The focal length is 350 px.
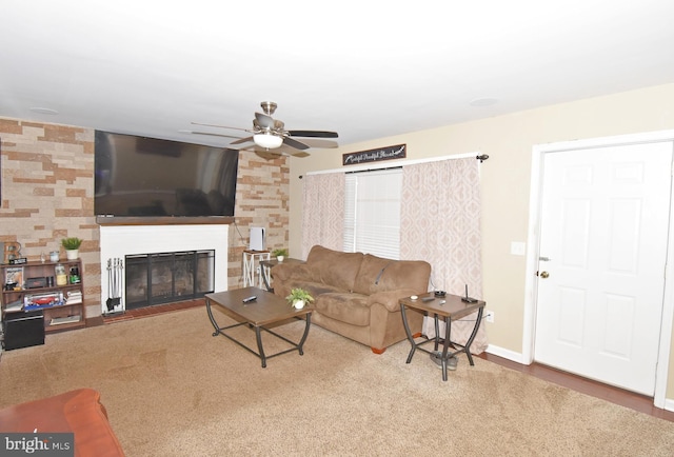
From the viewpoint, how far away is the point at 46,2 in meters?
1.75

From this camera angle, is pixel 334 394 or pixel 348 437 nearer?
pixel 348 437

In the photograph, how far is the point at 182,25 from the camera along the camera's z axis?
6.40 ft

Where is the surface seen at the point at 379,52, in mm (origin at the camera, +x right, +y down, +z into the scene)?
(272, -1124, 2232)

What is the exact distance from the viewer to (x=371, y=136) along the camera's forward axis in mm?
4688

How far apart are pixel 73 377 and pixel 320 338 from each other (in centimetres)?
235

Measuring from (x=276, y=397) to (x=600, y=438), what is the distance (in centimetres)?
230

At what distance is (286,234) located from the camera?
6559mm

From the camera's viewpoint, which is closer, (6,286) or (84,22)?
(84,22)

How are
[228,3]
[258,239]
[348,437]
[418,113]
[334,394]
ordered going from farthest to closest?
[258,239], [418,113], [334,394], [348,437], [228,3]

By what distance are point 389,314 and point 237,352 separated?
162 cm

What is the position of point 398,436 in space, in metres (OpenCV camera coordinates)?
(0.41, 1.39, 2.35)

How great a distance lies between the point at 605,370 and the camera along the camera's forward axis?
10.3 feet

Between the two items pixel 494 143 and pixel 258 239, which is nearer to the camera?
pixel 494 143

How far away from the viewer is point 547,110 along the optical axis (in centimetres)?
330

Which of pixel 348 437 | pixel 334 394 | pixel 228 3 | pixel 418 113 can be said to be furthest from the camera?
pixel 418 113

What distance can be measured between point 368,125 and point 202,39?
2337 mm

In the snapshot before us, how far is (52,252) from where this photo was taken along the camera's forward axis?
13.8 ft

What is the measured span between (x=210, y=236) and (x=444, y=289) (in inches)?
147

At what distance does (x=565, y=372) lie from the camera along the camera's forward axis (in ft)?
11.1

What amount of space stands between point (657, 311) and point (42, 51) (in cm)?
493

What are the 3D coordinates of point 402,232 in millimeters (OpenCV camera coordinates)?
(840, 47, 4473)

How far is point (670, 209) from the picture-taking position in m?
2.77
